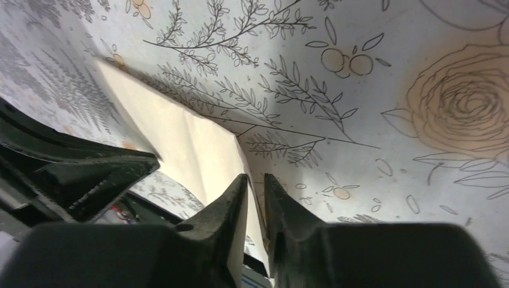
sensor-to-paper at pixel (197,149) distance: 194 mm
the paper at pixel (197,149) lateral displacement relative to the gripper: left 44 mm
